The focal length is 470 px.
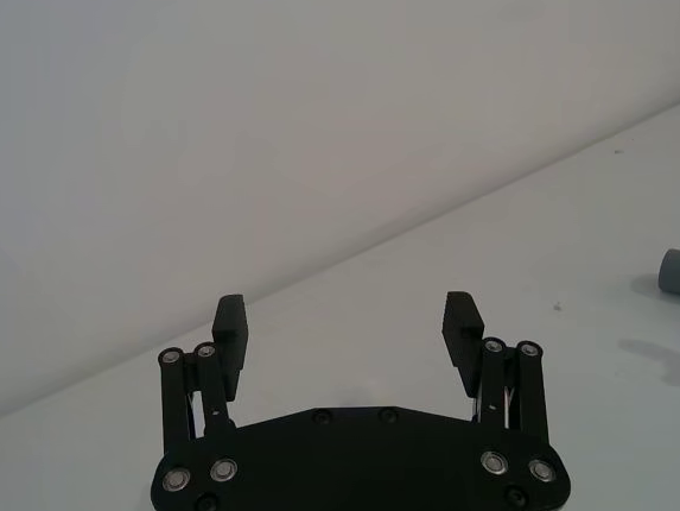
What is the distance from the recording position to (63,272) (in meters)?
0.29

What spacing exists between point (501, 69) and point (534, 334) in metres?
0.28

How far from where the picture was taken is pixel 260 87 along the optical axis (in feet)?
1.03

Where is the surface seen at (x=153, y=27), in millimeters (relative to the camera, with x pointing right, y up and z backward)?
(-107, 130, -263)

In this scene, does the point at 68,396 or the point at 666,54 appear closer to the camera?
the point at 68,396

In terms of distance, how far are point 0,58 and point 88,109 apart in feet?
0.15

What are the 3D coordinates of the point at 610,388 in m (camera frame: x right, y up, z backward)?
(0.146, -0.071, -0.253)

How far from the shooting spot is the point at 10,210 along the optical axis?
0.26m

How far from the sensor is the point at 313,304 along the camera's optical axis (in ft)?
1.11

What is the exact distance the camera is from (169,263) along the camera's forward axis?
328 millimetres

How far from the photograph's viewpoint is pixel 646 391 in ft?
0.82

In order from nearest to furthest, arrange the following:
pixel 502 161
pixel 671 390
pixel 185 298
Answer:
pixel 671 390, pixel 185 298, pixel 502 161

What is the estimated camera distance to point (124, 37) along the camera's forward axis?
10.10 inches

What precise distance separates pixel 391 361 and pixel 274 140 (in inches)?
6.82

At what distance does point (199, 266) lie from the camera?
342 mm

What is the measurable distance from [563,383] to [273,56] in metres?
0.27

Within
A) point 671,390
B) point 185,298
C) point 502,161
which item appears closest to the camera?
point 671,390

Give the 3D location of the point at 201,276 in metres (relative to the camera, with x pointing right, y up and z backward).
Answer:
(-0.104, -0.015, -0.347)

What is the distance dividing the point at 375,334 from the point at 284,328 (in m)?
0.06

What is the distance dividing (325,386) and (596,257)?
0.23 meters

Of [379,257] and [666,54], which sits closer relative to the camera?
[379,257]

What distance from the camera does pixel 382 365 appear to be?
282mm

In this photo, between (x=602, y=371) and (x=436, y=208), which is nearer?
(x=602, y=371)
